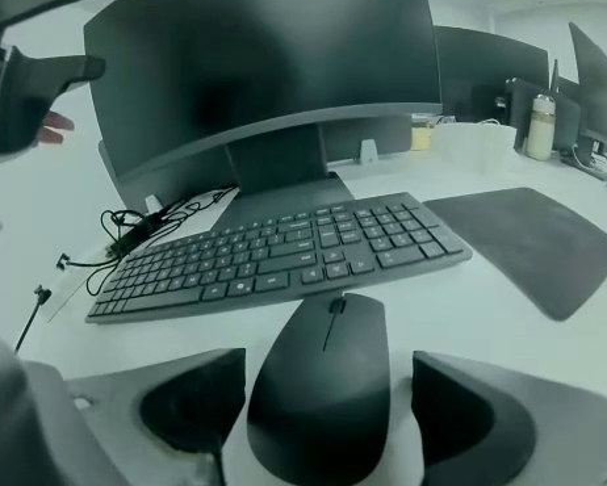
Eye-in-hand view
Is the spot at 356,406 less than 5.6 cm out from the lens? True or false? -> False
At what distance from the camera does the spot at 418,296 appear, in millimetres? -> 125 mm
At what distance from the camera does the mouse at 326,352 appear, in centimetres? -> 9.4 cm
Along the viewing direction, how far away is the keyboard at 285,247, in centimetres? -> 18.8 cm
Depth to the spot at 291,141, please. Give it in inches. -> 13.1 in
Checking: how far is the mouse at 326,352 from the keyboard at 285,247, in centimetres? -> 11.2 cm
